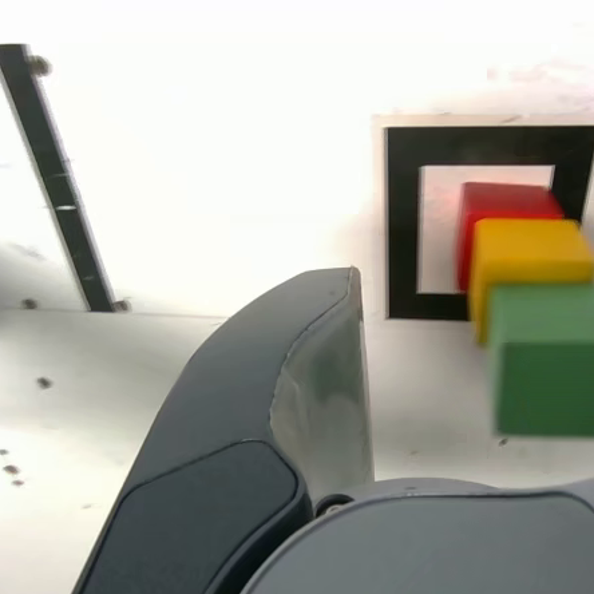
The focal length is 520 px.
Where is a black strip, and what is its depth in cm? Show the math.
Position in the image: (27, 101)
Opposite edges: (6, 44), (104, 310)
Apparent size = sqrt((104 - 6)^2 + (310 - 44)^2) = 283 px
Actual size ≈ 14.8 cm
Depth = focal length * actual size / apparent size = 520 * 14.8 / 283 = 27.2 cm
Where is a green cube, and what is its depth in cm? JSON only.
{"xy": [562, 348], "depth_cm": 15.7}
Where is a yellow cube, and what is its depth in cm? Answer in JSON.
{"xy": [517, 250], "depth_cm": 19.2}
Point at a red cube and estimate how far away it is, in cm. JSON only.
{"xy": [482, 201], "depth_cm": 23.6}
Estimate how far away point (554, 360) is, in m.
0.159
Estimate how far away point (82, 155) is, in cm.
27.4
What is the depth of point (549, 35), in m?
0.217
